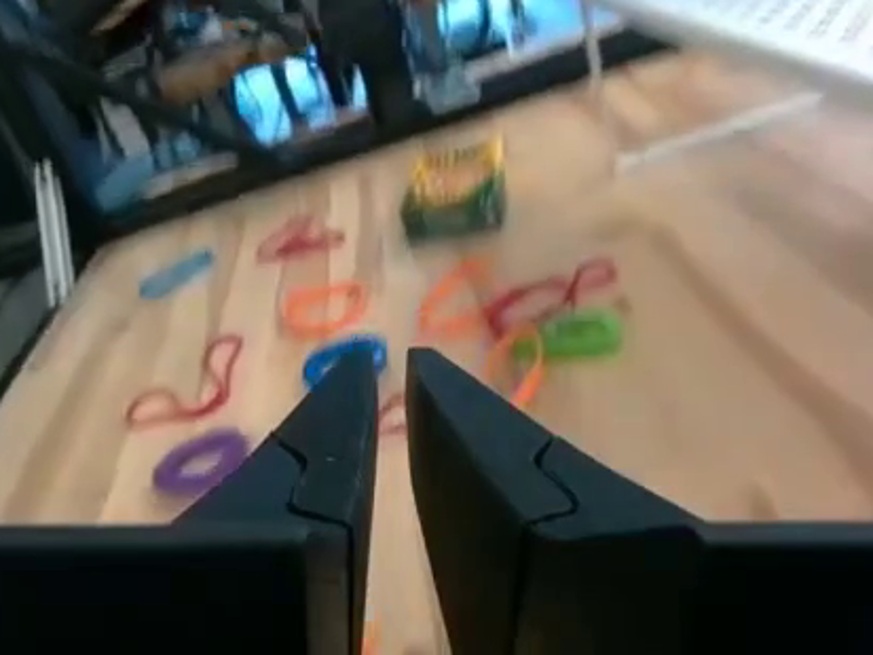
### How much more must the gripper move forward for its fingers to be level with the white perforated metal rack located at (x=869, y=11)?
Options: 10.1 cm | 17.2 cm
17.2 cm

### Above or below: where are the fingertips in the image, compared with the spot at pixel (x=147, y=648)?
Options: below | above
above

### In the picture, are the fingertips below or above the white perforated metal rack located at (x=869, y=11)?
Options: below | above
below

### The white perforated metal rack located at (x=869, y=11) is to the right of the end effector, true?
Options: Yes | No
Yes

